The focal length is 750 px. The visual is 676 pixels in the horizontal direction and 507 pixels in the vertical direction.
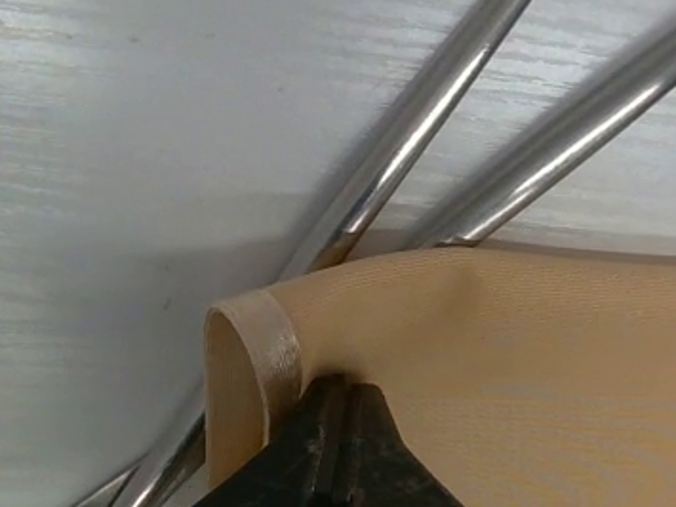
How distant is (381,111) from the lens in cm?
13.3

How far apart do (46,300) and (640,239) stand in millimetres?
116

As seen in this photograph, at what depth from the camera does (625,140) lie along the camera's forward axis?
0.145 meters

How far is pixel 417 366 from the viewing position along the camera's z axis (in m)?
0.144

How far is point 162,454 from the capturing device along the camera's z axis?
0.464 ft

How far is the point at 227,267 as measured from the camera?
137 millimetres

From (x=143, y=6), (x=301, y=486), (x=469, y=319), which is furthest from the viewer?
(x=469, y=319)

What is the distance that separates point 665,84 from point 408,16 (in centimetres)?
5.3

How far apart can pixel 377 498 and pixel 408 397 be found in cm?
6.4

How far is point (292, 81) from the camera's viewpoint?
12.9 centimetres

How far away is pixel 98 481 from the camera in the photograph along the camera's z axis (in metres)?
0.144

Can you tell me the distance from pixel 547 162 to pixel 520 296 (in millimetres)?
26

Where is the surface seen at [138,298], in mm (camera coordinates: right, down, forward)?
(-36, 8, 135)

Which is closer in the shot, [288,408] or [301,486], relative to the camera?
[301,486]

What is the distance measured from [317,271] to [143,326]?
33 millimetres

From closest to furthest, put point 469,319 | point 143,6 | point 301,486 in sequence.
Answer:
point 301,486 → point 143,6 → point 469,319

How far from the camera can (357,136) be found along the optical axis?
134 millimetres

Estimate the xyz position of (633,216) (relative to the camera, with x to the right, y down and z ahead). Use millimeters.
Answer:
(61, -8, 151)

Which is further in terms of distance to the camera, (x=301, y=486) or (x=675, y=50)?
(x=675, y=50)

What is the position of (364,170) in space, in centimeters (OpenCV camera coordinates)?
(0.5, -1.5, 13.5)

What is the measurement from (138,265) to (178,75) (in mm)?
33

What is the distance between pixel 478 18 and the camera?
5.17 inches
